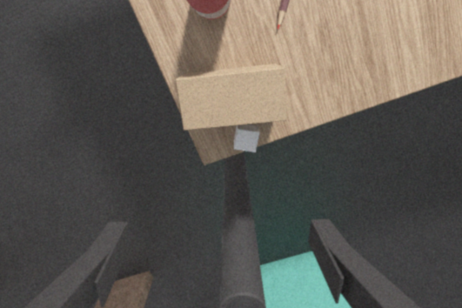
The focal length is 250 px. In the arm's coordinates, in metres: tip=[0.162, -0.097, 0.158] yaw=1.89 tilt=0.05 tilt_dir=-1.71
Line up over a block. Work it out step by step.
Block: at (247, 137)
Spot straight below the gripper: (225, 124)
Error right in the picture ≈ 0.031 m
Error up in the picture ≈ -0.030 m
Picture right, in the arm's axes = (cos(yaw), sin(yaw)) = (cos(1.89), sin(1.89)) = (-0.314, 0.949)
Picture up, in the arm's axes = (-sin(yaw), cos(yaw)) = (-0.949, -0.314)
Move = error right · picture right + error up · picture up = 0.031 · (-0.314, 0.949) + (-0.030) · (-0.949, -0.314) = (0.019, 0.039) m
New position = tip + move = (0.162, -0.097) + (0.019, 0.039) = (0.181, -0.058) m
Length of the move = √(0.019² + 0.039²) = 0.043 m
Lined up before moving (within 0.02 m)? 0.043 ≥ 0.02, so no
